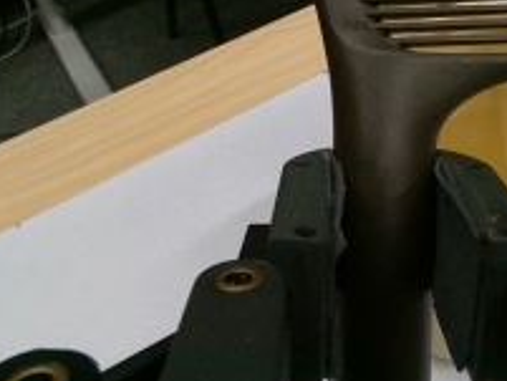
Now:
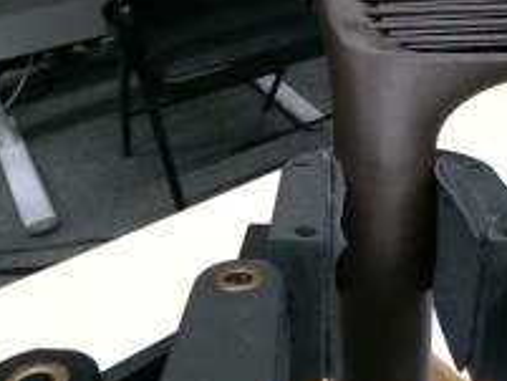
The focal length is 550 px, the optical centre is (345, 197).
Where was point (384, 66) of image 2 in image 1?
moved
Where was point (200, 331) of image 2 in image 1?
on the gripper
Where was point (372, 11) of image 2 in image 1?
moved
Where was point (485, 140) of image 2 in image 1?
out of view
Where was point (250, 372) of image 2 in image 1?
on the gripper
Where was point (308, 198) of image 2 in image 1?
on the gripper
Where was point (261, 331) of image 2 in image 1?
on the gripper
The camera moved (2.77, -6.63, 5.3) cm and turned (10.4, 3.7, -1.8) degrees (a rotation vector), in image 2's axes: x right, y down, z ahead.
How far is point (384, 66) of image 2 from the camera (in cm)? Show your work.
In image 1: it moved, so can't triangulate
Estimated depth ≈ 9.7 cm
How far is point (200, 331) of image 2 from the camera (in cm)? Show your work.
In image 1: it moves with the camera, so can't triangulate
Estimated depth ≈ 6.4 cm
